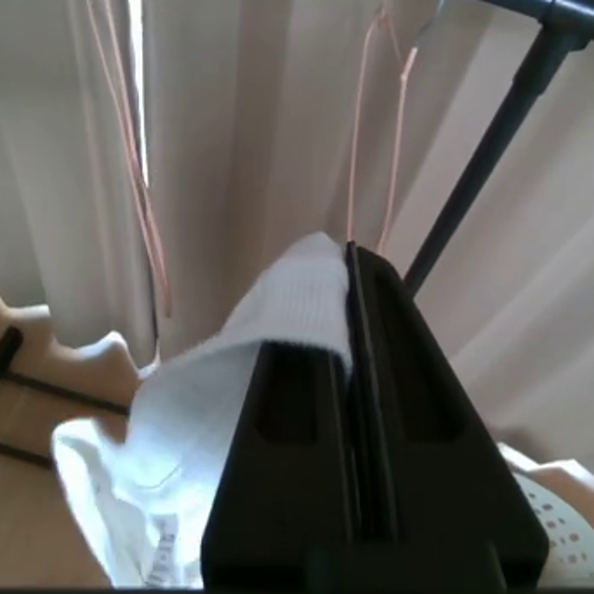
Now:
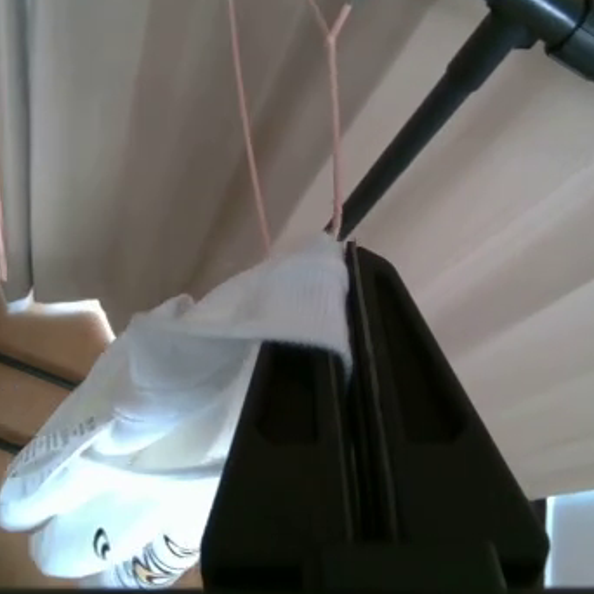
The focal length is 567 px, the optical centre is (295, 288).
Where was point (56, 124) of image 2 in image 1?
[169, 197]
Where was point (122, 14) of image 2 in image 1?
[216, 95]
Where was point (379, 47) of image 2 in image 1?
[445, 75]
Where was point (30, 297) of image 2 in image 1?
[157, 362]
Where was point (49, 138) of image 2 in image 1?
[164, 210]
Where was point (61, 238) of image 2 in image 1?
[180, 299]
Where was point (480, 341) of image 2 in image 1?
out of view
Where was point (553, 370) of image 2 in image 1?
out of view
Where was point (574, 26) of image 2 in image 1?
out of view
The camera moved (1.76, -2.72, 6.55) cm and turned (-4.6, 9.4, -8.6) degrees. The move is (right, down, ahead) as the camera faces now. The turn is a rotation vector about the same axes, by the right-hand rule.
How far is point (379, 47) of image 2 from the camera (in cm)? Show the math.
Same point in image 1: (445, 75)
Lens distortion: small
With the camera's turn undone = (445, 75) rotated by (4.6, -9.4, 8.6) degrees = (385, 48)
Parallax in x = 385 - 379 = 6 px, too small to triangulate
Depth: about 57.2 cm
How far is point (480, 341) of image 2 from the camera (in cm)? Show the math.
Same point in image 1: out of view, so can't triangulate
Depth: about 97.2 cm
